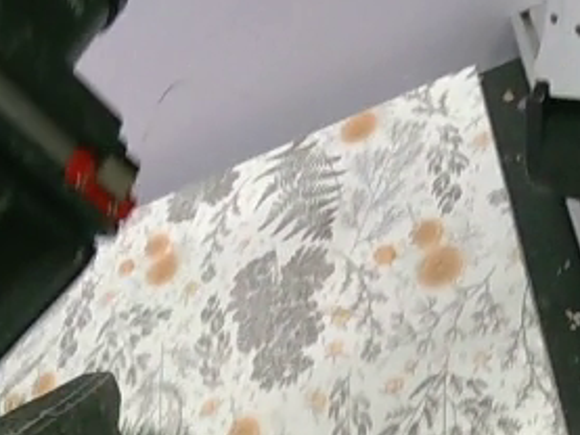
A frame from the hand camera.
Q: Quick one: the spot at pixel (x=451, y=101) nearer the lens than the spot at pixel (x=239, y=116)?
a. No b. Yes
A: b.
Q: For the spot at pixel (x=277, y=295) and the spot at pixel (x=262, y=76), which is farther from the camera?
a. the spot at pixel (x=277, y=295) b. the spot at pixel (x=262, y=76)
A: b.
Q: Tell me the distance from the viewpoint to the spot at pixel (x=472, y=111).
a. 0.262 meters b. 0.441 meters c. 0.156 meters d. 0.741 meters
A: d.
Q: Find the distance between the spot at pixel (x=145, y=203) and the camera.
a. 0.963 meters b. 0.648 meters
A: a.
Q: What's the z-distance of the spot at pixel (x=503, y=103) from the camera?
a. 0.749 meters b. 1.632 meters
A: a.
